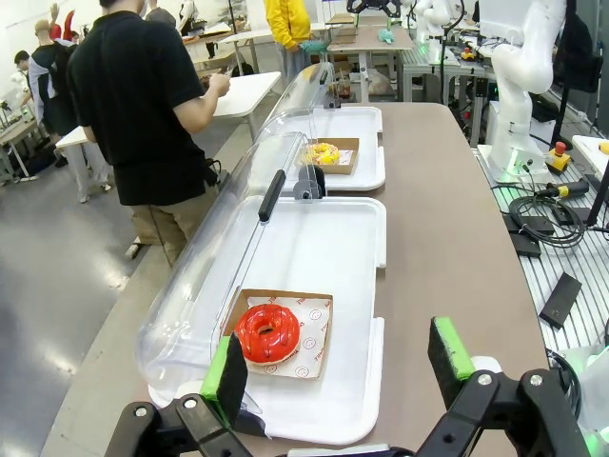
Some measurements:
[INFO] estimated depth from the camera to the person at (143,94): 735 millimeters.
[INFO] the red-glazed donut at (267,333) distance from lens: 449 millimeters.
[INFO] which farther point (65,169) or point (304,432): Point (65,169).
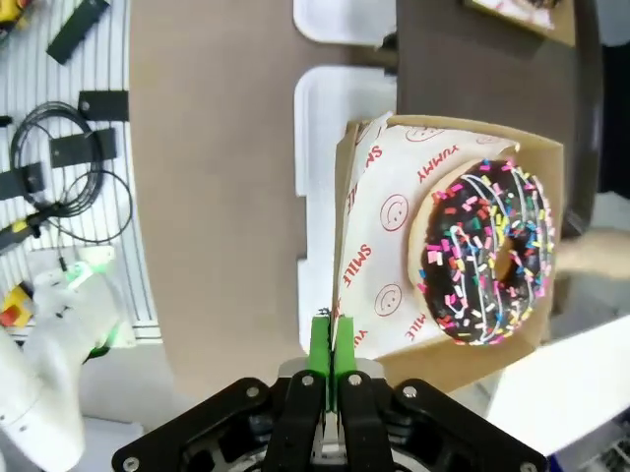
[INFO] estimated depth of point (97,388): 1560 millimeters.
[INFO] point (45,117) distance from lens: 518 millimeters.
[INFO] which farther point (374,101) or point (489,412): Point (489,412).
